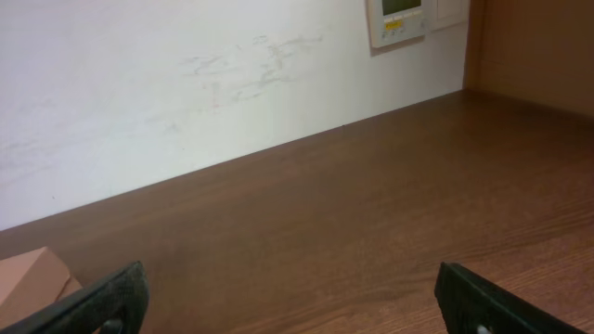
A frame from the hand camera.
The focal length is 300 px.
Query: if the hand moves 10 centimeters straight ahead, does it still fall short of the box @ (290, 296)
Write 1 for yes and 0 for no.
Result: 1
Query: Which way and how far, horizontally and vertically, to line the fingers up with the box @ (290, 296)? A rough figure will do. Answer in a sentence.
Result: I'd say 1 centimeter left and 17 centimeters down.
